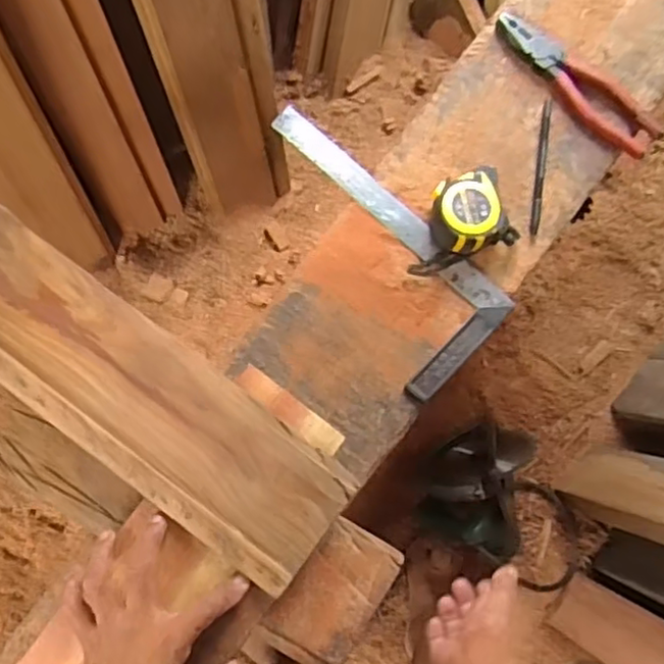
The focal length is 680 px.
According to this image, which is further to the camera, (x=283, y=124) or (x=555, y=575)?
(x=555, y=575)

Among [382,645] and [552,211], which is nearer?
[552,211]

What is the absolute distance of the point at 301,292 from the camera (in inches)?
26.35

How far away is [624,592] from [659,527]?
152mm

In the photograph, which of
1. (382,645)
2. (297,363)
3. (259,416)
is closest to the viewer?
(259,416)

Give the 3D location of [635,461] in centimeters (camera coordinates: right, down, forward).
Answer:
(48.8, 21.5, 112.1)

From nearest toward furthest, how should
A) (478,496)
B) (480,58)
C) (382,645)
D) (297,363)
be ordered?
1. (297,363)
2. (480,58)
3. (478,496)
4. (382,645)

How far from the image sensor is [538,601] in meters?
1.18

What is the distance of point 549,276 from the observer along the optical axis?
1231 millimetres

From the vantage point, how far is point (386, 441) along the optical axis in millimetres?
641

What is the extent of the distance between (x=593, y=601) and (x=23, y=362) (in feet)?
3.24

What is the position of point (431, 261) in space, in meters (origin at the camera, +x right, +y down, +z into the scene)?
(0.093, -0.063, 0.668)

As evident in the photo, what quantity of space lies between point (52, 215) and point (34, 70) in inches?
6.64

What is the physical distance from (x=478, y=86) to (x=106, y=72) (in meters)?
0.41

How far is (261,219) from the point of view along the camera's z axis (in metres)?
1.04

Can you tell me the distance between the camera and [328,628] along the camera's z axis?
0.58 meters

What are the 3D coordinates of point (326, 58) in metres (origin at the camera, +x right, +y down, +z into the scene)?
(-0.012, -0.420, 1.122)

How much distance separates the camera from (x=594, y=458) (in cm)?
118.8

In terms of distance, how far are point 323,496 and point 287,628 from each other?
0.14 m

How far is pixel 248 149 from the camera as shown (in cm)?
93.8

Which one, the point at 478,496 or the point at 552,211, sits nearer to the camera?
the point at 552,211

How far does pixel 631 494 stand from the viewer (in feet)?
3.51

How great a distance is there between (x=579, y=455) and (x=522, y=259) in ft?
2.14
